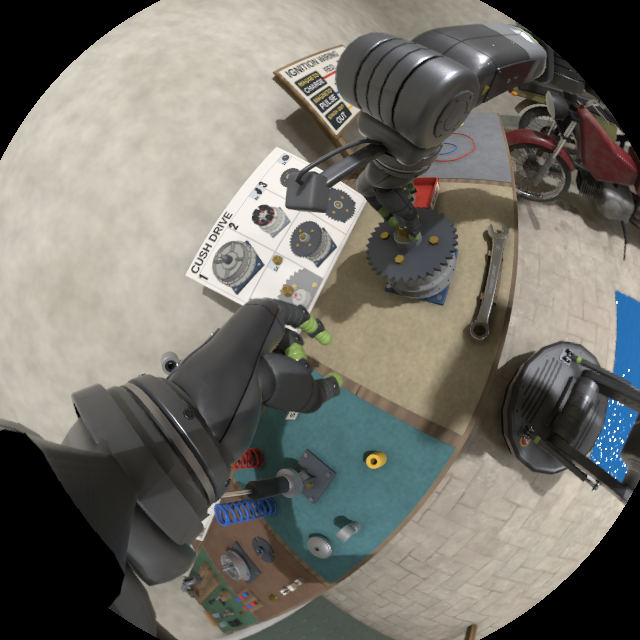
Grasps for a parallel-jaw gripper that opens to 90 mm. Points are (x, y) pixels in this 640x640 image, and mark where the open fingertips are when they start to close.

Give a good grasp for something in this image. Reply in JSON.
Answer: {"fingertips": [[482, 275], [503, 280]]}

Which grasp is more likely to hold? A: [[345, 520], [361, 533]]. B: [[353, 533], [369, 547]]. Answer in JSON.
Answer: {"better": "A", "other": "finger_hits_object"}

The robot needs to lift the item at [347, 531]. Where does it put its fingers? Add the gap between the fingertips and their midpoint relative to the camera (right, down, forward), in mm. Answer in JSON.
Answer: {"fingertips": [[343, 521], [360, 535]], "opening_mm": 43, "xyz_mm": [54, 351, 239]}

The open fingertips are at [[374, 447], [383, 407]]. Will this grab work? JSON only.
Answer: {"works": false, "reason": "misses"}

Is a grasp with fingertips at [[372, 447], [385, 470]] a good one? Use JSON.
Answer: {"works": true}

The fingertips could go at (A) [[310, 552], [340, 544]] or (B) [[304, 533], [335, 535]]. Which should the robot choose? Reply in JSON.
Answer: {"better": "A", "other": "slips"}

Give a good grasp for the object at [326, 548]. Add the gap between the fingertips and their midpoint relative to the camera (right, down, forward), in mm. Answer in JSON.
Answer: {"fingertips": [[310, 532], [334, 558]], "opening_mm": 76, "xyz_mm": [5, 438, 253]}

